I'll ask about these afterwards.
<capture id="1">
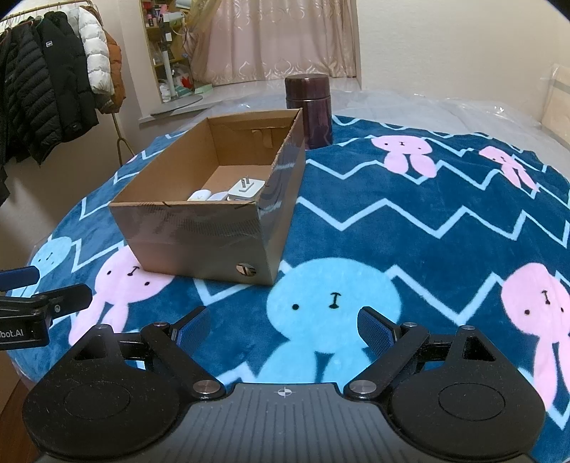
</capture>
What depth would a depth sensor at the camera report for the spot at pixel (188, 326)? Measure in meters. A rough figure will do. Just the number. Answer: 0.10
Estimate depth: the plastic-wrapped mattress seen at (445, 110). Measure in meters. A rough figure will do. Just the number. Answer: 0.87
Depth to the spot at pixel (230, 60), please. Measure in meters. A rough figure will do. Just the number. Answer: 1.82
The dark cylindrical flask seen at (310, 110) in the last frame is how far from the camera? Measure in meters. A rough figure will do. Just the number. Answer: 0.58
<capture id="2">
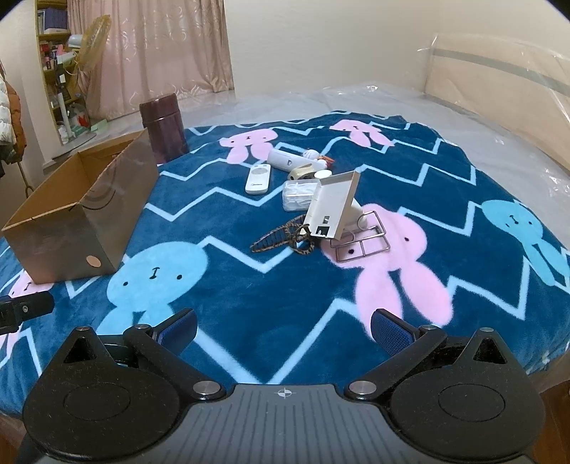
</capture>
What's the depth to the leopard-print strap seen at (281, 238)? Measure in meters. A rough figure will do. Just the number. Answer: 0.37
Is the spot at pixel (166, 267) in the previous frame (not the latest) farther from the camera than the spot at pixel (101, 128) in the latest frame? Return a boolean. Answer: false
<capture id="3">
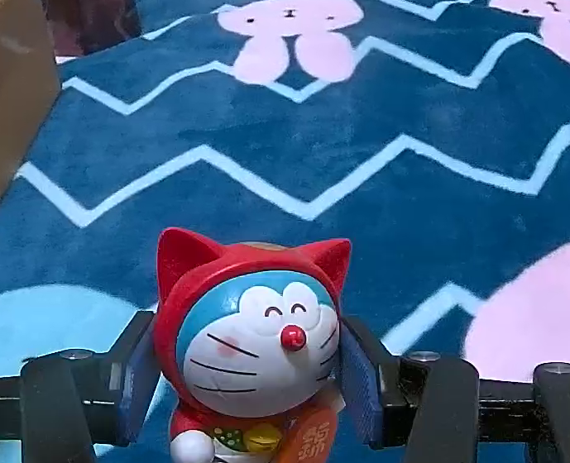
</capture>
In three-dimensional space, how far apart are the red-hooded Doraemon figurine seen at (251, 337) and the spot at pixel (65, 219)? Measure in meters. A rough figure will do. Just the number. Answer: 0.33
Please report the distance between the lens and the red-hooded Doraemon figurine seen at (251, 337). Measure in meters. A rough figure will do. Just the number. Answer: 0.12
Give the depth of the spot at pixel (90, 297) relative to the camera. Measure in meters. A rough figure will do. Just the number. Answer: 0.35
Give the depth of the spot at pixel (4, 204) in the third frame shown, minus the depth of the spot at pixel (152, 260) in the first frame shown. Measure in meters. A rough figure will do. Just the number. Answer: 0.09
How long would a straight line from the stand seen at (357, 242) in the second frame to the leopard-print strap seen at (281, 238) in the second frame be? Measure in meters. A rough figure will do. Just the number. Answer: 0.10
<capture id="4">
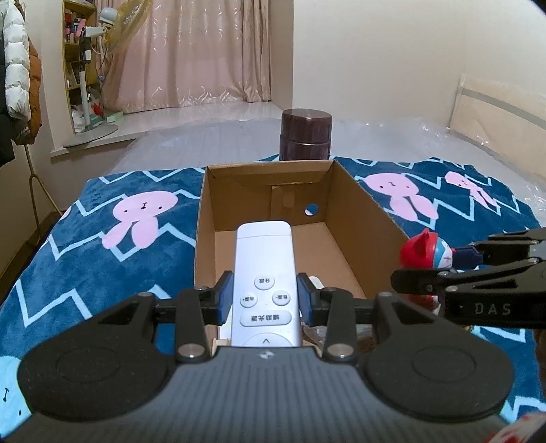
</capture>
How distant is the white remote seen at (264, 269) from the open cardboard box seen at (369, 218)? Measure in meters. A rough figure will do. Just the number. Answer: 0.22
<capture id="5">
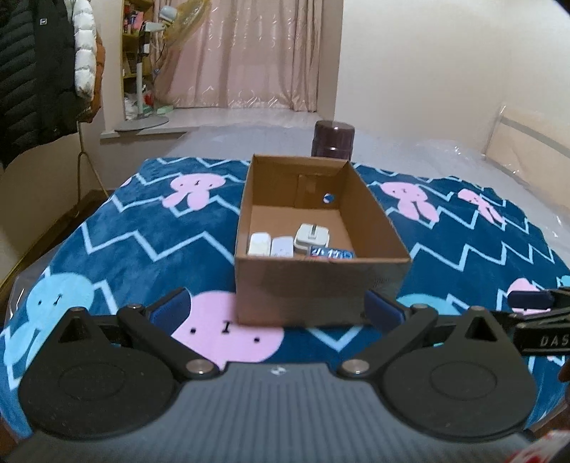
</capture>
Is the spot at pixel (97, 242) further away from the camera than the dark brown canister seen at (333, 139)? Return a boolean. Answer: false
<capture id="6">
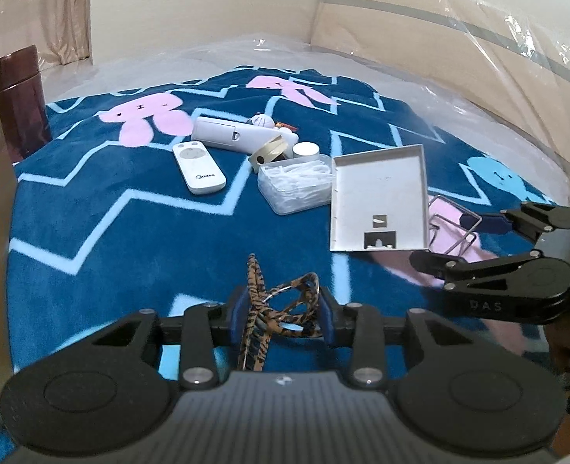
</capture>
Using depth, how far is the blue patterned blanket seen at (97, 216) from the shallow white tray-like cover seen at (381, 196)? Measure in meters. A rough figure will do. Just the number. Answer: 0.27
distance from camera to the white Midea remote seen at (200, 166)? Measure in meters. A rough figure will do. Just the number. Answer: 0.31
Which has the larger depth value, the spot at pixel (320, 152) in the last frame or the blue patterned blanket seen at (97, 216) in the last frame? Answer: spot at pixel (320, 152) in the last frame
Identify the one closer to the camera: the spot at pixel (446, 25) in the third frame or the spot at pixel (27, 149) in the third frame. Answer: spot at pixel (27, 149) in the third frame
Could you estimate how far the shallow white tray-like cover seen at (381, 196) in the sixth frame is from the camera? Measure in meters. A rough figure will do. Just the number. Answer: 0.24
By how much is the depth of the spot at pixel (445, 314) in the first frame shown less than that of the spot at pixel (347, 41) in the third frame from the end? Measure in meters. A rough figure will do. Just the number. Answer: 0.84
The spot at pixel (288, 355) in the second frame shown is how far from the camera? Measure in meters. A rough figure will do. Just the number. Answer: 0.23
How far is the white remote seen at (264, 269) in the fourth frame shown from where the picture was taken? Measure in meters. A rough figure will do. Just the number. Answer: 0.15
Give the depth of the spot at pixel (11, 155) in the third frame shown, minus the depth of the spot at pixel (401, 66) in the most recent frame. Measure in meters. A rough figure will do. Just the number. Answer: -0.67
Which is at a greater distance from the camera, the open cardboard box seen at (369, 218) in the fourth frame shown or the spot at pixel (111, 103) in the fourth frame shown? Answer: spot at pixel (111, 103) in the fourth frame shown
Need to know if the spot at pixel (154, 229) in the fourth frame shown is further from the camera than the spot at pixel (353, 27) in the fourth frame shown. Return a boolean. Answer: false
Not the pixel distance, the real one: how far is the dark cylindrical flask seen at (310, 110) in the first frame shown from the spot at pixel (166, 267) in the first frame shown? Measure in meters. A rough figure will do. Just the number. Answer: 0.48
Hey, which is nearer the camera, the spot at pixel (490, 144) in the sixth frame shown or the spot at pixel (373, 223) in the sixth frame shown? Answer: spot at pixel (373, 223) in the sixth frame shown
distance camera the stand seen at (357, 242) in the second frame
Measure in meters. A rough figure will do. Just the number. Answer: 0.34
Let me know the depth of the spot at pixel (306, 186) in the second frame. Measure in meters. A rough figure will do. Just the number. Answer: 0.43
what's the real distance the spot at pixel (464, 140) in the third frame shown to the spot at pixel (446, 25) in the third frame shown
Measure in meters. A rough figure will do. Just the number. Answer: 0.21
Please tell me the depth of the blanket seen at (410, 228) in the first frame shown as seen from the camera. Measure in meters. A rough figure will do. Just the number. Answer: 0.38
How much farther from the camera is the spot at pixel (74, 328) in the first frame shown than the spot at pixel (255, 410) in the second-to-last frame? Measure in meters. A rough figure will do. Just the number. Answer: 0.24
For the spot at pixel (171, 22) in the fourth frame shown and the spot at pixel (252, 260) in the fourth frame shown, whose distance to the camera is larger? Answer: spot at pixel (171, 22) in the fourth frame shown
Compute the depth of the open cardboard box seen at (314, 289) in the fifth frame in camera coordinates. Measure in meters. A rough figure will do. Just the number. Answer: 0.31
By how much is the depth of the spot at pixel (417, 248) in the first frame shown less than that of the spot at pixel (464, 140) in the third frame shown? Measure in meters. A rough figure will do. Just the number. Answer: 0.11
